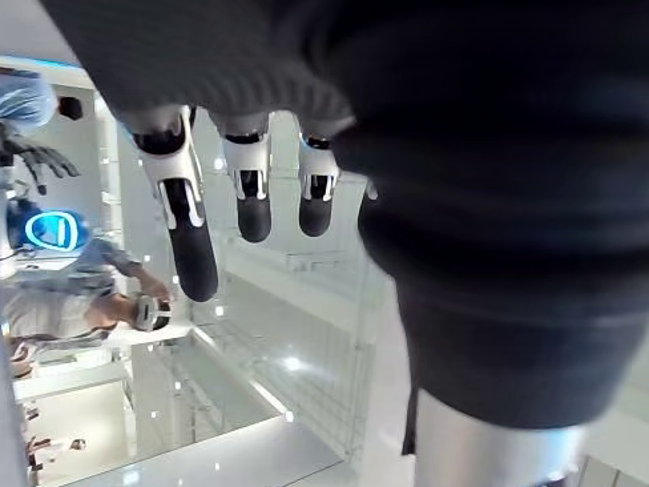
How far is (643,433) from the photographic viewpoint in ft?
4.386

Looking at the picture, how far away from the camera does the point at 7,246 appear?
0.390 metres

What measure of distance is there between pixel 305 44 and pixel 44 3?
0.160 ft

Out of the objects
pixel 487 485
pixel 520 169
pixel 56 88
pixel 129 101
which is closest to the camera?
pixel 520 169

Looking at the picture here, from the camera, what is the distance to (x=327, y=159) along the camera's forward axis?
176 millimetres

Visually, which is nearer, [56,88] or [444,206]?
[444,206]

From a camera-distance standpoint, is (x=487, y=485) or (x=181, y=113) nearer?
(x=487, y=485)

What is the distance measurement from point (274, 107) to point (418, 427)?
86 millimetres

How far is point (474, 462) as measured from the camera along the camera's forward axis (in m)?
0.077

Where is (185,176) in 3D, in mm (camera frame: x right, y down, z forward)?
(-49, -23, 141)

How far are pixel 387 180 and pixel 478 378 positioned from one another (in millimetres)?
36

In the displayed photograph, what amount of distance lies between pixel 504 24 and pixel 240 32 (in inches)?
1.82

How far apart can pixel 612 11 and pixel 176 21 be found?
0.065 m

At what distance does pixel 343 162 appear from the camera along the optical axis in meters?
0.077

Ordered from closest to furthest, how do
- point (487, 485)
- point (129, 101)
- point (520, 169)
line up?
point (520, 169), point (487, 485), point (129, 101)

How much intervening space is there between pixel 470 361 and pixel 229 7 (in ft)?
0.233

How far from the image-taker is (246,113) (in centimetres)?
10.7

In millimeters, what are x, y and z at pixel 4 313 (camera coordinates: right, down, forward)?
(-331, 72, 397)

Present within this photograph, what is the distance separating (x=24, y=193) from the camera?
39.3cm

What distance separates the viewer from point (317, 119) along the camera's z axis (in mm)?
105

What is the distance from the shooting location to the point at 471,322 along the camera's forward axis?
6.5 centimetres

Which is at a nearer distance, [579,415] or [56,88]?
[579,415]

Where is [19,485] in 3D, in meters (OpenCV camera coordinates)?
(-0.354, 0.278, 0.426)
